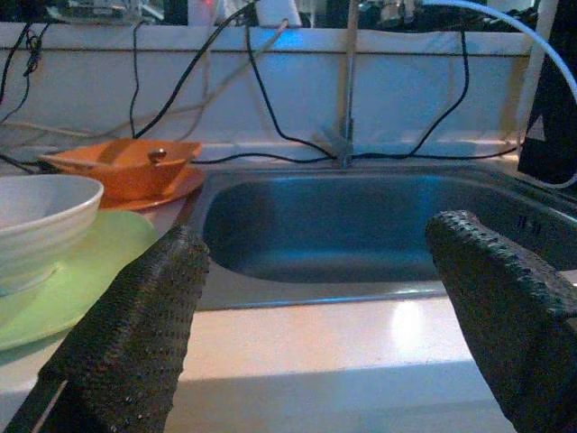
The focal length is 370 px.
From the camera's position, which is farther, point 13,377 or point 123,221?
point 123,221

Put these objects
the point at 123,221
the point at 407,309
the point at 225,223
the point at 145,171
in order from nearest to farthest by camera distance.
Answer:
the point at 407,309, the point at 123,221, the point at 145,171, the point at 225,223

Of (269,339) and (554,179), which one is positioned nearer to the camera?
(269,339)

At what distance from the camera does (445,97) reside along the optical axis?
659mm

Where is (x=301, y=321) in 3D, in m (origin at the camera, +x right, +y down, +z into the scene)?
(0.008, 0.073, 0.250)

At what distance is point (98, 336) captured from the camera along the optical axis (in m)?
0.061

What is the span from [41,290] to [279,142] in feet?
1.524

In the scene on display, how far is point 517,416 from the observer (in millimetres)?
66

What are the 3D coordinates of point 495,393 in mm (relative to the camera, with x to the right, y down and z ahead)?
(42, 36, 73)

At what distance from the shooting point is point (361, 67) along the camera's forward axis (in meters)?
0.620

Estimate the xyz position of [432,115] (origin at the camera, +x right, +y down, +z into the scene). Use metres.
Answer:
(0.263, -0.183, 0.672)

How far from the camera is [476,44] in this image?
0.617 m

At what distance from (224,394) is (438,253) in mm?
167

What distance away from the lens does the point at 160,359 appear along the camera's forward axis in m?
0.071

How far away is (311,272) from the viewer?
0.610 m

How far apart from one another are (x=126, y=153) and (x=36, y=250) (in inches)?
12.83

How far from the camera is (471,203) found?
57.5 centimetres

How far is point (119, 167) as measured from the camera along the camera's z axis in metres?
0.412

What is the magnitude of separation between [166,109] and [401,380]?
525 mm

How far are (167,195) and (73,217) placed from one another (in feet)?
0.726

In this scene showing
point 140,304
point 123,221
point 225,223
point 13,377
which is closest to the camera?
point 140,304

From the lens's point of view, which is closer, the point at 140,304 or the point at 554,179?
the point at 140,304

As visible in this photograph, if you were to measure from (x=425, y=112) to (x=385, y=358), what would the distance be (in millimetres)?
558
